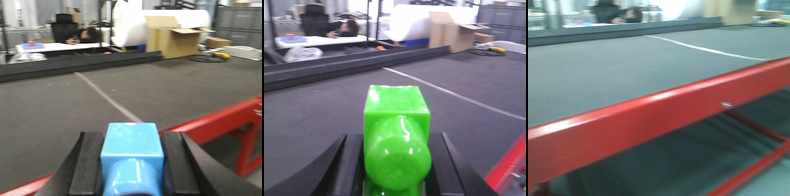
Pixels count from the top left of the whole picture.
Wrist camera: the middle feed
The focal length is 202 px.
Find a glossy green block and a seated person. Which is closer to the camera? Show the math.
Glossy green block: pixel (397, 123), depth ≈ 9.5 cm
Seated person: pixel (348, 28), depth ≈ 262.7 cm
Compare the depths: 9.5 < 262.7
Closer to the camera: glossy green block
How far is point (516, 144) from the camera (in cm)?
61.0
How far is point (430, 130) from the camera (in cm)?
65.8
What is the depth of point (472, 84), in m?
1.068
